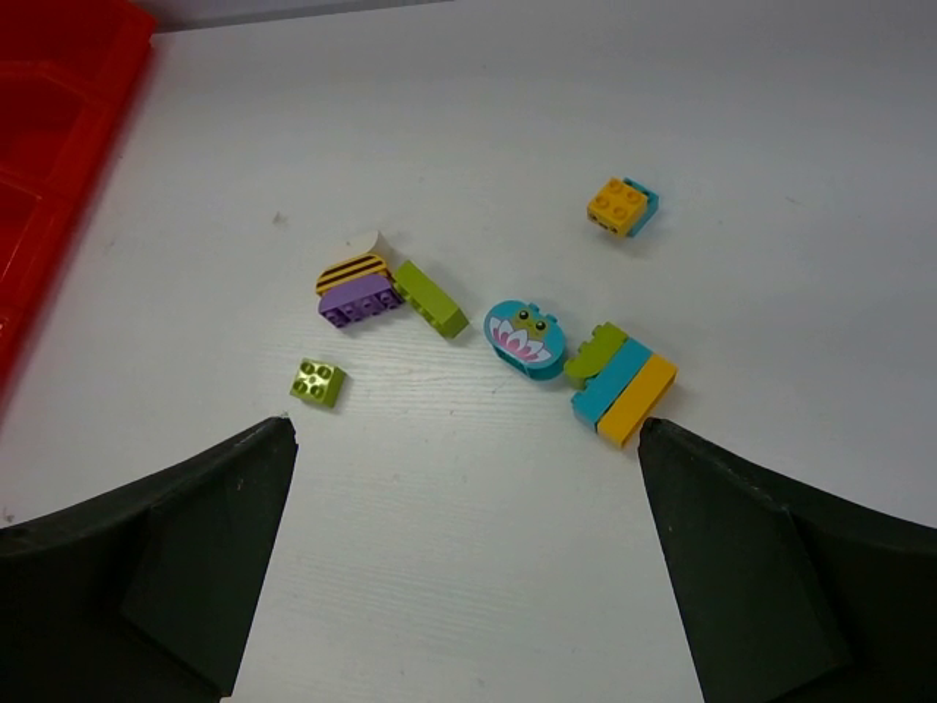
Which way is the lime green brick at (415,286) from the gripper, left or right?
Left
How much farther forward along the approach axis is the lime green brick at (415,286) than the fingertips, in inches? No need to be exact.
Approx. 10 in
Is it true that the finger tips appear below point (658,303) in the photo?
Yes
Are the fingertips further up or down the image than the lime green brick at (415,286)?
Down
